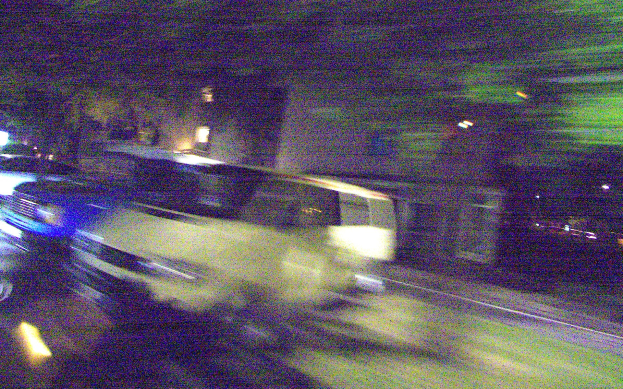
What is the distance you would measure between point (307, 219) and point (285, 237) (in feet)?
2.68

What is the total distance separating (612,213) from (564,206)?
140cm

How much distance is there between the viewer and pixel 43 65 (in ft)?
22.1

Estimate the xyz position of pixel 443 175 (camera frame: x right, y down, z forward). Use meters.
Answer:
(1.29, -0.26, 3.16)

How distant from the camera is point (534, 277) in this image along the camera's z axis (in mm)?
12289

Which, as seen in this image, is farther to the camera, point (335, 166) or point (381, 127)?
point (335, 166)

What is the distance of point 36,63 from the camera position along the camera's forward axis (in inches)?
274

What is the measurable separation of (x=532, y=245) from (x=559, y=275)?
800 cm

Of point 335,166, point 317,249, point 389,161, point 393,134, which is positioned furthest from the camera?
point 335,166

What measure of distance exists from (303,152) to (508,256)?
1215 cm

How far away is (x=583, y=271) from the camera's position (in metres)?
14.5

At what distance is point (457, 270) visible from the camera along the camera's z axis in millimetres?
3013

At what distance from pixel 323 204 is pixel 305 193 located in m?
0.28

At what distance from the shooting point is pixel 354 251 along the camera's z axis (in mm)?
4940

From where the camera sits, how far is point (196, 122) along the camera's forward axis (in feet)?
72.4

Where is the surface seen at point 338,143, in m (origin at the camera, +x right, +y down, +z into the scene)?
(1.30, -2.90, 16.09)

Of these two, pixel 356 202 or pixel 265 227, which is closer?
pixel 265 227

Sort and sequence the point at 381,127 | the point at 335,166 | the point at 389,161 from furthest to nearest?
1. the point at 335,166
2. the point at 389,161
3. the point at 381,127

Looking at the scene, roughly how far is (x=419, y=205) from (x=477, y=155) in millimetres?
11764

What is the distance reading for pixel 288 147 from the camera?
700 inches

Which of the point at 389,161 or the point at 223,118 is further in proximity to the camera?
the point at 223,118

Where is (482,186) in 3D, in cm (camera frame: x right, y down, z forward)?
(641, -59, 1206)

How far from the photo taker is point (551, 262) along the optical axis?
16.3 meters
